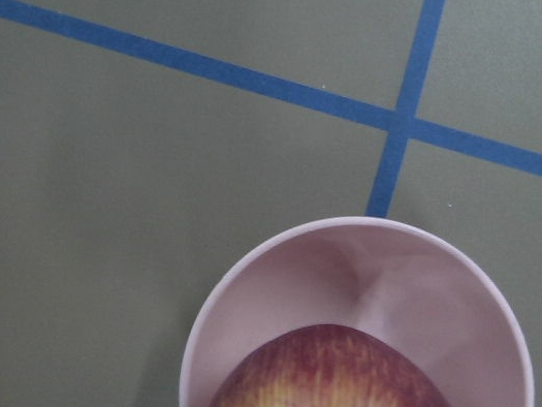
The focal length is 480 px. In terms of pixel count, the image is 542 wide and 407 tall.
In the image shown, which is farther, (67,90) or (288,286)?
(67,90)

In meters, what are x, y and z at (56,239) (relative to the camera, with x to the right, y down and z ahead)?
(-0.099, 0.016, 0.225)

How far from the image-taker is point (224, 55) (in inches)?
8.75

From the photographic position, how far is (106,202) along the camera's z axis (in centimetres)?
22.4

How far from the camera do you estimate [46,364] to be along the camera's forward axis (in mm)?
225

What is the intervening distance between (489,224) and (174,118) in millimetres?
153

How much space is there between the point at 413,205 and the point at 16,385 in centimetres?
19.9

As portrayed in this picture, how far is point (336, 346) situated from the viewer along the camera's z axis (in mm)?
148

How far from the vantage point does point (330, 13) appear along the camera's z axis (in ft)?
0.723

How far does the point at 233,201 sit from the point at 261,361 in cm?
8.7

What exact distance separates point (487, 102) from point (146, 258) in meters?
0.173

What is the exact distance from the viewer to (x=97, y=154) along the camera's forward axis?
8.85 inches

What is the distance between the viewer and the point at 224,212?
0.727ft

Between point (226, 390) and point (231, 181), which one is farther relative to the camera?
point (231, 181)

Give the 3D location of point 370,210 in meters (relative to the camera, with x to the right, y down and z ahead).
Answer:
(0.046, 0.003, 0.219)

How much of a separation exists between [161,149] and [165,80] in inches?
1.27

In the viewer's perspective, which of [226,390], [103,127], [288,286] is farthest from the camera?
[103,127]

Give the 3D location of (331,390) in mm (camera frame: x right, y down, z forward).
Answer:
(17, 53, 136)

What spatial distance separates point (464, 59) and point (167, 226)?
15.8 cm

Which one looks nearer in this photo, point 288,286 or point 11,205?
point 288,286

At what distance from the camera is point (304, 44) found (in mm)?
221

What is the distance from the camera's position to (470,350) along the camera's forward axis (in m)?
0.194

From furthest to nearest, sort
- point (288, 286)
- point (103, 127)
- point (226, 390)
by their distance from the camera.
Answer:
point (103, 127) → point (288, 286) → point (226, 390)
